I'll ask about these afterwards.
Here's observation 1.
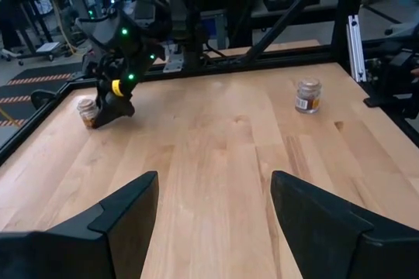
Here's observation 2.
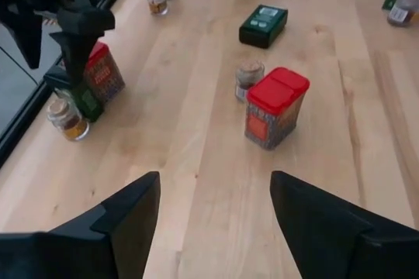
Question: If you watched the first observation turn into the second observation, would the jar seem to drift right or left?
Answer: left

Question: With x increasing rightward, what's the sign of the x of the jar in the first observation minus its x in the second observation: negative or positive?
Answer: positive

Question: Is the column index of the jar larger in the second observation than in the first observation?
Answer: no

